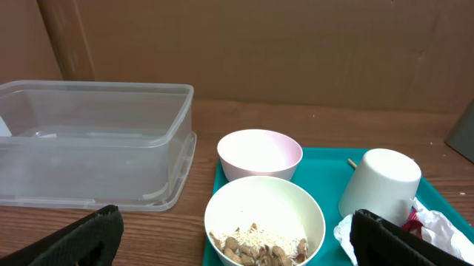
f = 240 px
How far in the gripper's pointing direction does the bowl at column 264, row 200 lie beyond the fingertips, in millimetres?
154 millimetres
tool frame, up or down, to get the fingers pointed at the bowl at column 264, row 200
down
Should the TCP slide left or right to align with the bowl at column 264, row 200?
right
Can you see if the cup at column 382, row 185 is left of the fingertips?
nope
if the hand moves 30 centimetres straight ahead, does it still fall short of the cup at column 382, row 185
nope
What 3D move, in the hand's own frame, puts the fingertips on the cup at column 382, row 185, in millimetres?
right by 154 millimetres, then down by 89 millimetres, then forward by 133 millimetres
